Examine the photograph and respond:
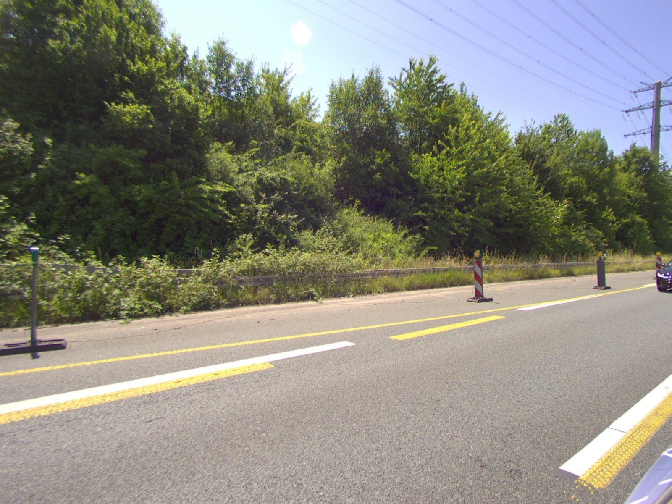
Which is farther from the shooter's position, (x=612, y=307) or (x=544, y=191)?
(x=544, y=191)

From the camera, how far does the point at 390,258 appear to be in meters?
17.3

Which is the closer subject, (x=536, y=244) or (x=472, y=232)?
(x=472, y=232)

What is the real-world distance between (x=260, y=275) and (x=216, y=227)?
3613mm

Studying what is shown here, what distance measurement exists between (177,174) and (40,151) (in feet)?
12.8

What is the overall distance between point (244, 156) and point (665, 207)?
65336 millimetres

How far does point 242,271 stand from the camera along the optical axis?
12.0m

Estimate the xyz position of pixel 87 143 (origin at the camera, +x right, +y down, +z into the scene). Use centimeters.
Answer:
(-824, -347, 1391)

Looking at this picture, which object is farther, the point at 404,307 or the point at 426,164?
the point at 426,164

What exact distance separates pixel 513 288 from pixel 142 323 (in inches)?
523

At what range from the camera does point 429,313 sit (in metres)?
9.78

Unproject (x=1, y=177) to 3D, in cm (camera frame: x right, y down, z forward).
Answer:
(-944, -204, 1186)

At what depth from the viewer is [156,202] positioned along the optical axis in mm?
13109

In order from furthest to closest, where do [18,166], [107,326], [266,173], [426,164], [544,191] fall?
[544,191] > [426,164] > [266,173] > [18,166] > [107,326]

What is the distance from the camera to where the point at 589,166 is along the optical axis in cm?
4349

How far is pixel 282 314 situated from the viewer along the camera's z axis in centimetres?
962

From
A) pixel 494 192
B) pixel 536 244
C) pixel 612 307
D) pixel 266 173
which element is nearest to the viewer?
pixel 612 307

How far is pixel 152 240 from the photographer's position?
13.4m

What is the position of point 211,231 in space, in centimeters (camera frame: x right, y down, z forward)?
(-444, -70, 1486)

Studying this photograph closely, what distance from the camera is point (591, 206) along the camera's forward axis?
133 ft

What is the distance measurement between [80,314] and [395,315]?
674cm

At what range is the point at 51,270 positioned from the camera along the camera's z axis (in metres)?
9.08

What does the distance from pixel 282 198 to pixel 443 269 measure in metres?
7.26
